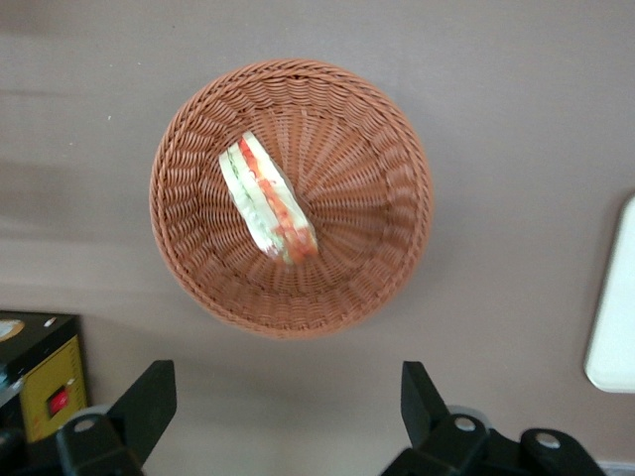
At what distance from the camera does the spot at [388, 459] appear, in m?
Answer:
About 0.546 meters
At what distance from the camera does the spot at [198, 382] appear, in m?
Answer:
About 0.518 meters
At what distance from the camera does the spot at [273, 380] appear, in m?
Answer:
About 0.515 meters
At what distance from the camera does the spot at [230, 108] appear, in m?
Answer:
About 0.398 meters
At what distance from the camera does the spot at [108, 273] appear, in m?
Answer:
About 0.479 meters
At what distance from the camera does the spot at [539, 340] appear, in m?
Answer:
About 0.494 meters
